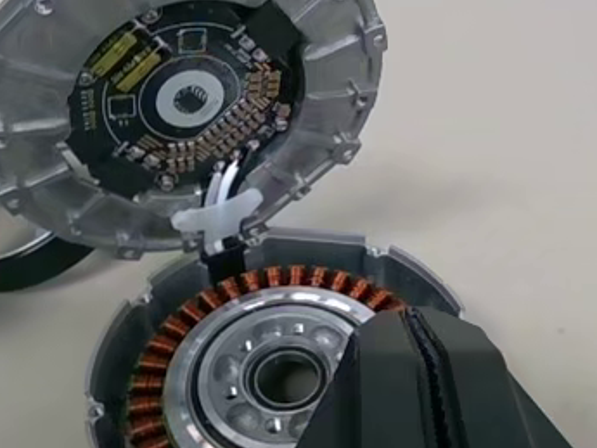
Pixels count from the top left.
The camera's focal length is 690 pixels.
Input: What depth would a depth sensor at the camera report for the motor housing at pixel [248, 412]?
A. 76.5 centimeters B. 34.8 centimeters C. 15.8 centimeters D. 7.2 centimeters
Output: C
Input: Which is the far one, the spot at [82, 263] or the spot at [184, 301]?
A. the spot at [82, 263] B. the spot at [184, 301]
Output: A
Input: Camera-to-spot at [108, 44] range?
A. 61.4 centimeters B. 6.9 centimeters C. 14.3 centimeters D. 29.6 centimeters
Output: C
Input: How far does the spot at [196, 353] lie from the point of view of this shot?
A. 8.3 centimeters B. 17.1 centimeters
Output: B
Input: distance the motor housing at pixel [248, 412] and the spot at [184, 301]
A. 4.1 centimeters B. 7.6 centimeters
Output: A
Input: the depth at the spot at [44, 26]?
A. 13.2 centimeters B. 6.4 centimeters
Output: A
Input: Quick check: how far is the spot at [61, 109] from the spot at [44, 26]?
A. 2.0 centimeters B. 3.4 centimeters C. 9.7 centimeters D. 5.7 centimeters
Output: A
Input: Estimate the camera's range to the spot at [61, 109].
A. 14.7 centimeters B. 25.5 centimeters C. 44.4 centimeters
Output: A
